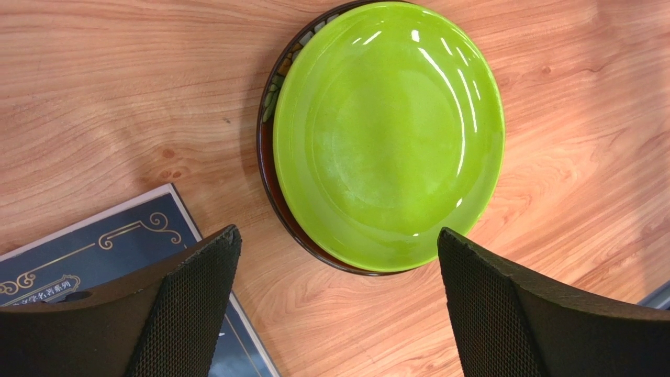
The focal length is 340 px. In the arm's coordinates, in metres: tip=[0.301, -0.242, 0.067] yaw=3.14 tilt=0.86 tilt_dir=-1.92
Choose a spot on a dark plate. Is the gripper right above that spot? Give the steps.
Dark plate: at (275, 80)
Where the gripper would land: (314, 222)
Error right in the image ~ -0.021 m
Error up in the image ~ 0.071 m
Image right, in the arm's axes = (cos(yaw), sin(yaw)) = (cos(3.14), sin(3.14)) = (-1.000, 0.002)
Image up, in the arm's axes = (-sin(yaw), cos(yaw)) = (-0.002, -1.000)
Move = error right * image right + error up * image up = -0.021 * (-1.000, 0.002) + 0.071 * (-0.002, -1.000) = (0.021, -0.071) m
New position = tip + move = (0.301, -0.242) + (0.021, -0.071) = (0.322, -0.313) m
Length of the move = sqrt(0.021**2 + (-0.071)**2) = 0.074 m
Lined up (within 0.02 m)? 0.074 >= 0.02, so no
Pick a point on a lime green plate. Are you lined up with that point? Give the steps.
Lime green plate: at (389, 142)
Where the gripper would land: (314, 222)
Error right in the image ~ 0.050 m
Error up in the image ~ 0.044 m
Image right, in the arm's axes = (cos(yaw), sin(yaw)) = (cos(3.14), sin(3.14)) = (-1.000, 0.002)
Image up, in the arm's axes = (-sin(yaw), cos(yaw)) = (-0.002, -1.000)
Move = error right * image right + error up * image up = 0.050 * (-1.000, 0.002) + 0.044 * (-0.002, -1.000) = (-0.050, -0.044) m
New position = tip + move = (0.301, -0.242) + (-0.050, -0.044) = (0.251, -0.286) m
Length of the move = sqrt((-0.050)**2 + (-0.044)**2) = 0.067 m
Lined up (within 0.02 m)? 0.067 >= 0.02, so no
